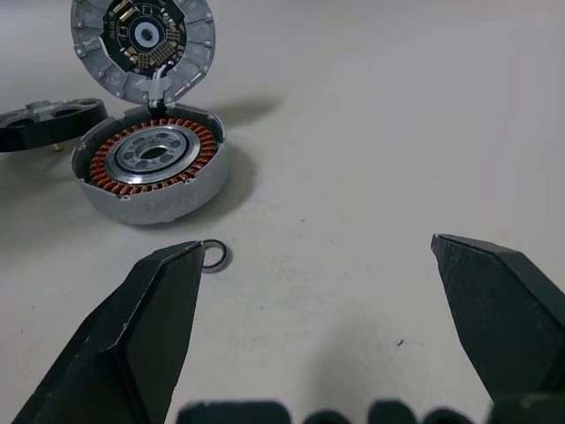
pixel (x=33, y=352) z-depth:
15.6 cm.
camera depth of pixel (x=224, y=142):
21.2 cm.
nearest pick (pixel (x=455, y=314), pixel (x=273, y=124)):
Pixel (x=455, y=314).
which nearer pixel (x=19, y=158) vs pixel (x=387, y=276):
Pixel (x=387, y=276).
pixel (x=198, y=181) depth (from camera):
19.4 cm.
distance from pixel (x=455, y=314) to pixel (x=273, y=124):
20.7 cm.
